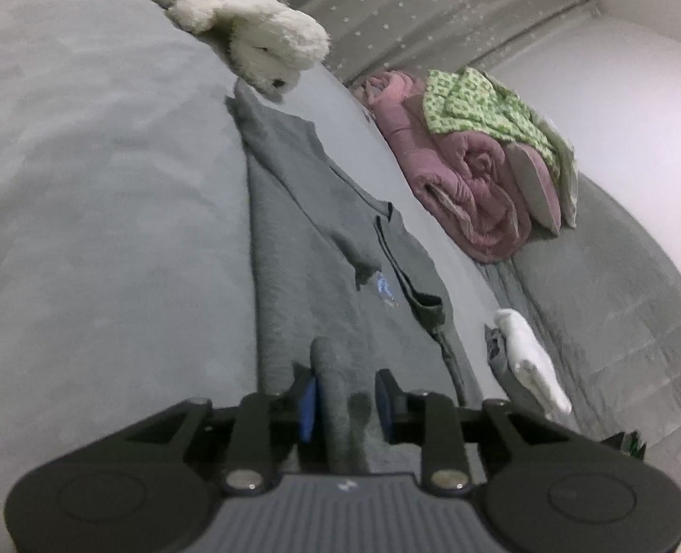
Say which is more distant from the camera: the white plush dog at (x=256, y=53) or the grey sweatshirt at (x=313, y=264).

white plush dog

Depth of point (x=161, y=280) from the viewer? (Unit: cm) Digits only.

12.5

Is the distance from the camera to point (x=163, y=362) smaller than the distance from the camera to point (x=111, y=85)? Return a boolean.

True

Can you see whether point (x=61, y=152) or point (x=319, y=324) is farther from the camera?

point (x=319, y=324)

